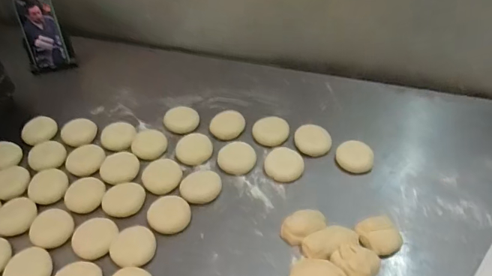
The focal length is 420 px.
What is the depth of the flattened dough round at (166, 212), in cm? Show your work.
Endpoints: (146, 215), (191, 215)
Physical span ≈ 7.1 cm
Span in pixels = 191 − 146 = 45 px
Distance from the camera = focal length × physical span ÷ span in pixels = 420 × 7.1 ÷ 45 = 66.3 cm
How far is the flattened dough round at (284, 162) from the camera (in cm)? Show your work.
Endpoints: (263, 164), (304, 164)
Physical span ≈ 7.1 cm
Span in pixels = 304 − 263 = 41 px
Distance from the camera = focal length × physical span ÷ span in pixels = 420 × 7.1 ÷ 41 = 72.7 cm
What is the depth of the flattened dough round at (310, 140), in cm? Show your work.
Endpoints: (294, 140), (331, 140)
Physical span ≈ 6.9 cm
Span in pixels = 331 − 294 = 37 px
Distance from the camera = focal length × physical span ÷ span in pixels = 420 × 6.9 ÷ 37 = 78.3 cm
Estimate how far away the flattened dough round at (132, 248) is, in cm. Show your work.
Endpoints: (109, 246), (156, 246)
Physical span ≈ 7.0 cm
Span in pixels = 156 − 109 = 47 px
Distance from the camera = focal length × physical span ÷ span in pixels = 420 × 7.0 ÷ 47 = 62.6 cm
